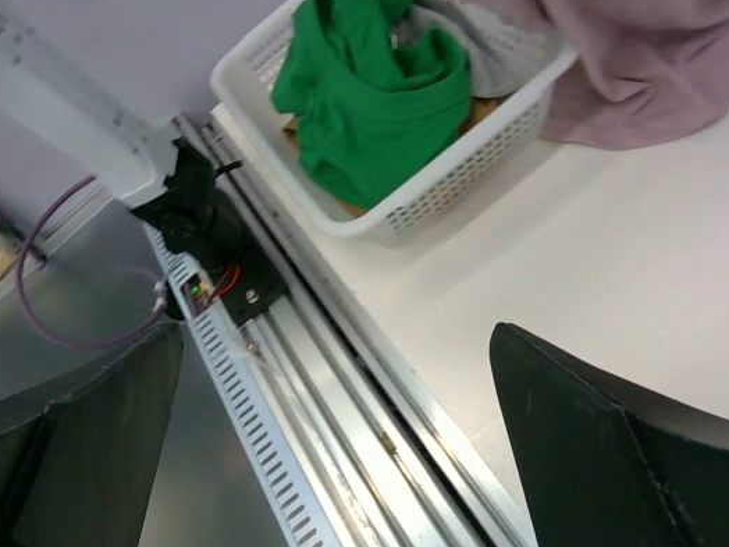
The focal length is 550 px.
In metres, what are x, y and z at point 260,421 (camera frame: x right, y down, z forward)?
(-0.097, 0.137, 0.506)

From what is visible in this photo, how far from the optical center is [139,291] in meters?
0.661

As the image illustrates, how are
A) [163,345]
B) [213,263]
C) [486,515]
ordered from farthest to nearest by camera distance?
[213,263]
[486,515]
[163,345]

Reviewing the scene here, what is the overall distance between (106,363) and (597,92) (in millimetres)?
509

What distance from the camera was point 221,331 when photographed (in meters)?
0.575

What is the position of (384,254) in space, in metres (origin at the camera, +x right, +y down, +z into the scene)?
(0.019, -0.019, 0.537)

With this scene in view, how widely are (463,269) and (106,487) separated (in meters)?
0.420

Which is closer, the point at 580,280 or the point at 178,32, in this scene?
the point at 580,280

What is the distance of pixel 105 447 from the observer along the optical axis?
100 mm

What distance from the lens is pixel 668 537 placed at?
0.239ft

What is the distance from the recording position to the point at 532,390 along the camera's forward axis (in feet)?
0.399

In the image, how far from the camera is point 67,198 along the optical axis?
2.414 feet

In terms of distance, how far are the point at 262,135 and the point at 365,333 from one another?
220 millimetres

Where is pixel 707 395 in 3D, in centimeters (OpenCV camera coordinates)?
(23.1, 8.3, 37.6)

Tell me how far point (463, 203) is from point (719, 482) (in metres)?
0.474

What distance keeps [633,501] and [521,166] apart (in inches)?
18.57

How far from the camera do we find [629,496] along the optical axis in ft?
0.269

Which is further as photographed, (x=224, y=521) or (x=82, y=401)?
(x=224, y=521)

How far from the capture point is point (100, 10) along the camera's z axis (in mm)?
666

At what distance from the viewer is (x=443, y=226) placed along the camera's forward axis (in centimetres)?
52.4

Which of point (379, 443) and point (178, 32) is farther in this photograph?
point (178, 32)

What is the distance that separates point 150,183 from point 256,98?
21.4cm

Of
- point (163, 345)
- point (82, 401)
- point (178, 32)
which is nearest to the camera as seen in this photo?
point (82, 401)
